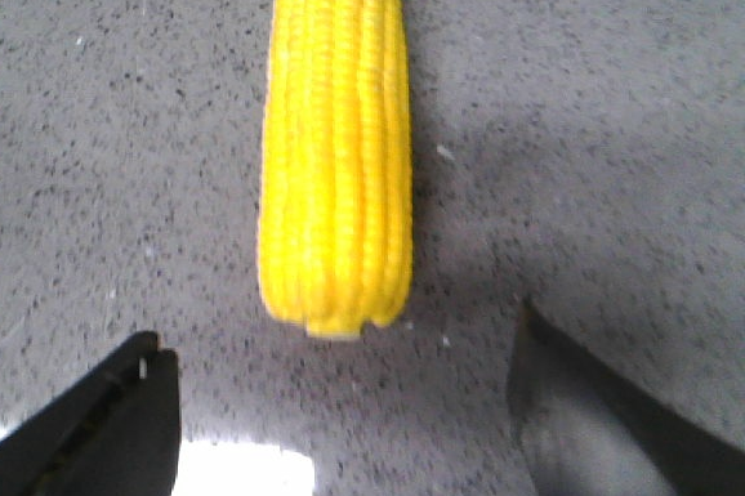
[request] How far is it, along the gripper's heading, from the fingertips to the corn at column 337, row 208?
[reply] The corn at column 337, row 208 is 8.4 cm ahead.
